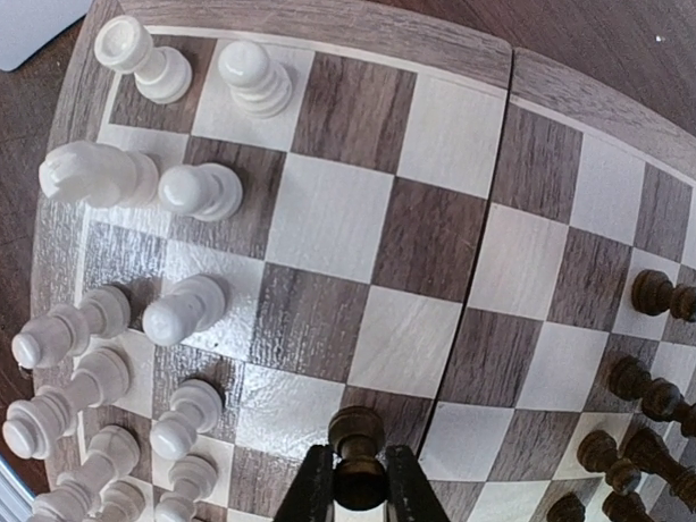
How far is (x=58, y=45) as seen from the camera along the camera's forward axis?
11.6 centimetres

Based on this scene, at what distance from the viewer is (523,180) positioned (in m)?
0.103

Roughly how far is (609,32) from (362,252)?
5.87 inches

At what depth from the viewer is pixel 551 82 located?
3.92 inches

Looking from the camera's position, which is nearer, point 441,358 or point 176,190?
point 176,190

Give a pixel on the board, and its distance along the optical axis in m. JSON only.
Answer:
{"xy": [325, 17], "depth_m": 0.096}

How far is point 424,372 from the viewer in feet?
0.358

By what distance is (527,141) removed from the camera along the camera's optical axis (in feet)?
0.334

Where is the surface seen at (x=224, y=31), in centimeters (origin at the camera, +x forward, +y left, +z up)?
(9.6, 3.7, 6.8)

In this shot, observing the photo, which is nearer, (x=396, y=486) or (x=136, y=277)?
(x=396, y=486)

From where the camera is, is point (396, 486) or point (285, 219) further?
point (285, 219)

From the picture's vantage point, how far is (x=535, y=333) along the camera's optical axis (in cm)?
10.9

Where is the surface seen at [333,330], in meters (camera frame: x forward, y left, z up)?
(0.107, 0.004, -0.020)

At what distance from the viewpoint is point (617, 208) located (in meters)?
0.105

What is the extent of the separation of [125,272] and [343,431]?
3.17 inches

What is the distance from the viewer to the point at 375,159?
0.334ft

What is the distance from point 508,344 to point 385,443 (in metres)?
0.049

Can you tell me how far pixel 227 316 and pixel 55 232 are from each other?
2.67 inches
